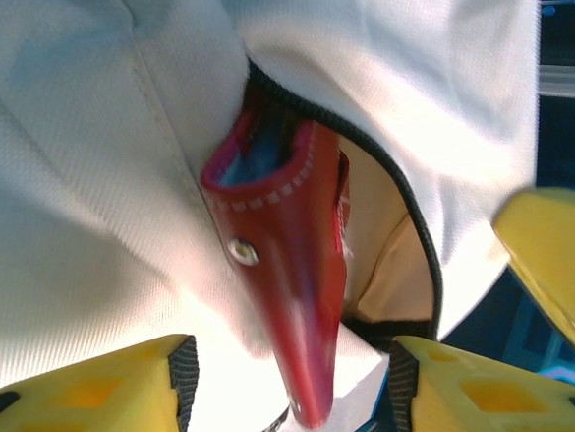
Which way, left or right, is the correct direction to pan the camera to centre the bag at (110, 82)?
Left
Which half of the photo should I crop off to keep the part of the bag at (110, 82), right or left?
Right
